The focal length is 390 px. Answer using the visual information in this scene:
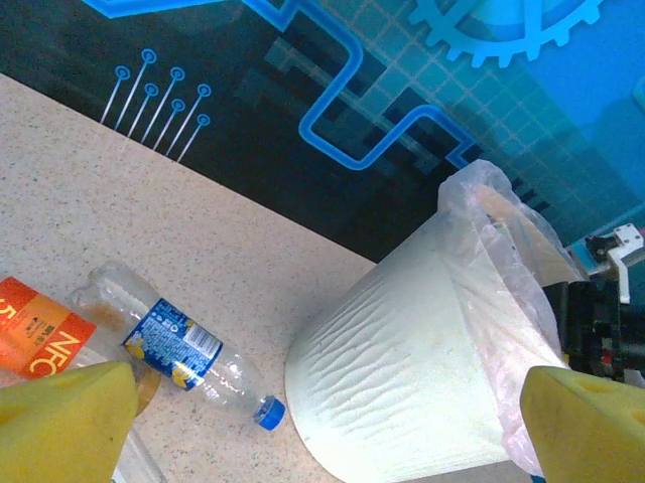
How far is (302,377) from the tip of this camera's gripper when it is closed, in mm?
378

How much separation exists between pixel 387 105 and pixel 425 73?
0.063 m

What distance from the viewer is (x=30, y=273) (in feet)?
1.205

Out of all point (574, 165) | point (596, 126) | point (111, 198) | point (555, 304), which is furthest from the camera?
point (574, 165)

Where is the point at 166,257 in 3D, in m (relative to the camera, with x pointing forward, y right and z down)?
(0.476, -0.189, 0.020)

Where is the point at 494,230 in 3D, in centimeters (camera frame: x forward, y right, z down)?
(30.0, 13.2, -0.8)

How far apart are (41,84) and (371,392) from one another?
21.30 inches

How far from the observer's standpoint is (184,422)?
1.243 ft

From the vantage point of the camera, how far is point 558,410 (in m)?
0.078

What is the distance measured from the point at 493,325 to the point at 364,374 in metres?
0.142

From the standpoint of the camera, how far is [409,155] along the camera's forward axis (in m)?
0.606

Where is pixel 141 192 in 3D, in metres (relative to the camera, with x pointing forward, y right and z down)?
(0.508, -0.235, -0.063)

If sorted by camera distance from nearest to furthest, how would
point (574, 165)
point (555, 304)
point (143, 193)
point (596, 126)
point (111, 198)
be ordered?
point (555, 304) → point (111, 198) → point (143, 193) → point (596, 126) → point (574, 165)

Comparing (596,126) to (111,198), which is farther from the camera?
(596,126)

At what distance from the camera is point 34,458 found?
65 mm

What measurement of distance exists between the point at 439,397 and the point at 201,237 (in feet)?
1.180

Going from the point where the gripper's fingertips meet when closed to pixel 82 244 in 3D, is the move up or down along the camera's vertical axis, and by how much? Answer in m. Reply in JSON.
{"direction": "up", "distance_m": 0.031}

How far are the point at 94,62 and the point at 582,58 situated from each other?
625 mm

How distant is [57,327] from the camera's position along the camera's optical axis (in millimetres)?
301

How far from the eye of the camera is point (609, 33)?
1.612 ft

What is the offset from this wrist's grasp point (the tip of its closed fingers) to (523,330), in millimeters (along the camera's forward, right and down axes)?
(177, 138, 28)

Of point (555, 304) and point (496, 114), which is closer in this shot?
point (555, 304)

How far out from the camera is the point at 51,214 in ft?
1.358

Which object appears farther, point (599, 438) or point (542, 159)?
point (542, 159)

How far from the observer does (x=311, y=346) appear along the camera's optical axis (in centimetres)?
45.8

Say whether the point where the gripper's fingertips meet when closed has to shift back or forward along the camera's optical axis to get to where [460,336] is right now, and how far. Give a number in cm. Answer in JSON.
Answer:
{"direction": "forward", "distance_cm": 20.7}

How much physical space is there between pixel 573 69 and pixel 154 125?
0.576 m
